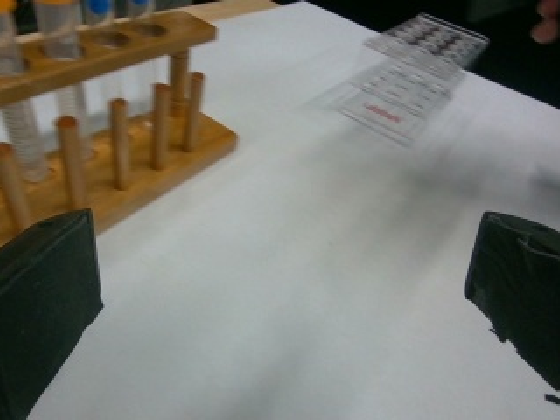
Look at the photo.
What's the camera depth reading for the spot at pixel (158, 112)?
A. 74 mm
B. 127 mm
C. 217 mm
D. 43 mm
C.

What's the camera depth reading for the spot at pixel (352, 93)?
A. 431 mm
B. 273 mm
A.

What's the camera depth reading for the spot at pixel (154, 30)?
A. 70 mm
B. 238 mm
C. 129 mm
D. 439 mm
B.

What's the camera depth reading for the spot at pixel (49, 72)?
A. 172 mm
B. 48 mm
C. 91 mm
A.

